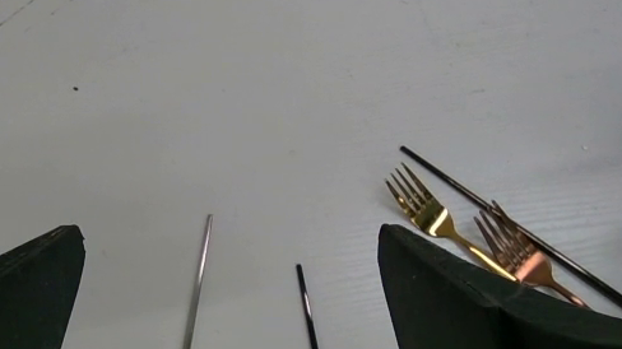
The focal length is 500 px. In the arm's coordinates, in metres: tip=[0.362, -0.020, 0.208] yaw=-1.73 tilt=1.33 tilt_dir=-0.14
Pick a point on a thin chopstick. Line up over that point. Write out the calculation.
Thin chopstick: pixel (209, 222)
Where the gripper would land: (268, 332)
Error right in the picture ≈ -0.040 m
Error up in the picture ≈ 0.077 m
Picture right, in the arm's axes = (cos(yaw), sin(yaw)) = (cos(-1.73), sin(-1.73)) = (-0.159, -0.987)
Picture up, in the arm's axes = (-sin(yaw), cos(yaw)) = (0.987, -0.159)
Move = error right * picture right + error up * picture up = -0.040 * (-0.159, -0.987) + 0.077 * (0.987, -0.159) = (0.082, 0.027) m
Goal = tip + move = (0.362, -0.020) + (0.082, 0.027) = (0.444, 0.007) m
Length of the move = sqrt(0.082^2 + 0.027^2) = 0.086 m
Lined up already (within 0.02 m)? 0.086 >= 0.02, so no
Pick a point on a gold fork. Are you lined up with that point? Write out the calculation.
Gold fork: pixel (422, 206)
Where the gripper would land: (268, 332)
Error right in the picture ≈ 0.109 m
Error up in the picture ≈ 0.079 m
Picture right, in the arm's axes = (cos(yaw), sin(yaw)) = (cos(-1.73), sin(-1.73)) = (-0.159, -0.987)
Picture up, in the arm's axes = (-sin(yaw), cos(yaw)) = (0.987, -0.159)
Move = error right * picture right + error up * picture up = 0.109 * (-0.159, -0.987) + 0.079 * (0.987, -0.159) = (0.061, -0.120) m
Goal = tip + move = (0.362, -0.020) + (0.061, -0.120) = (0.423, -0.140) m
Length of the move = sqrt(0.061^2 + (-0.120)^2) = 0.135 m
Lined up (within 0.02 m)? 0.135 >= 0.02, so no
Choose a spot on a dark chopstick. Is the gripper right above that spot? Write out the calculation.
Dark chopstick: pixel (583, 273)
Where the gripper would land: (268, 332)
Error right in the picture ≈ 0.205 m
Error up in the picture ≈ 0.031 m
Picture right, in the arm's axes = (cos(yaw), sin(yaw)) = (cos(-1.73), sin(-1.73)) = (-0.159, -0.987)
Picture up, in the arm's axes = (-sin(yaw), cos(yaw)) = (0.987, -0.159)
Move = error right * picture right + error up * picture up = 0.205 * (-0.159, -0.987) + 0.031 * (0.987, -0.159) = (-0.002, -0.207) m
Goal = tip + move = (0.362, -0.020) + (-0.002, -0.207) = (0.360, -0.227) m
Length of the move = sqrt((-0.002)^2 + (-0.207)^2) = 0.207 m
Lined up (within 0.02 m)? 0.207 >= 0.02, so no
